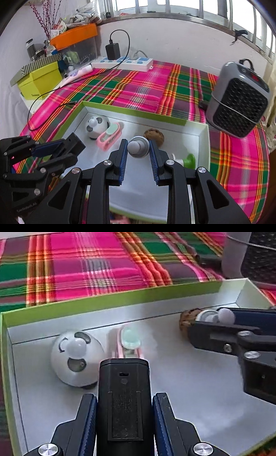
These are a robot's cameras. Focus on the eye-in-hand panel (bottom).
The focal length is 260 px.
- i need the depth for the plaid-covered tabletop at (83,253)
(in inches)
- About 12 in.
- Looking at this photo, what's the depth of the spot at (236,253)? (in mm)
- About 269 mm.
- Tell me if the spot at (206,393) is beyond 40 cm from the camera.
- No.
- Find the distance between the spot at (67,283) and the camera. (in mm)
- About 253 mm.
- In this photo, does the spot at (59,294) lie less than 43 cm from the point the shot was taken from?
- Yes.
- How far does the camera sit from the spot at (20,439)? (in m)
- About 0.13 m.
